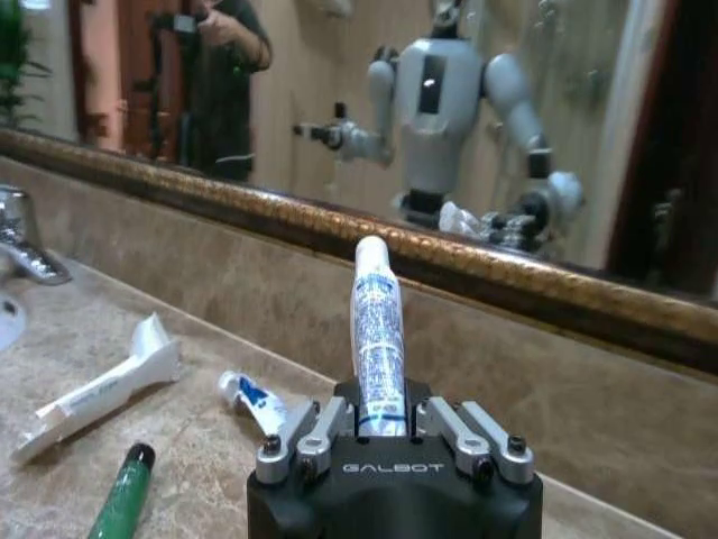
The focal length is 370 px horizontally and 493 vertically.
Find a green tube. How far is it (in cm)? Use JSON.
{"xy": [140, 454], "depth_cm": 32.6}
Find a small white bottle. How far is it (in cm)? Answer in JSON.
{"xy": [377, 325], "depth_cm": 23.3}
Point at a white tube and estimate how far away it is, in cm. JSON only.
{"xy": [153, 364], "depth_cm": 42.7}
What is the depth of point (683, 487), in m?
0.343
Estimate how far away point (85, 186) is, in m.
0.681
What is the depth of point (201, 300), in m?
0.587
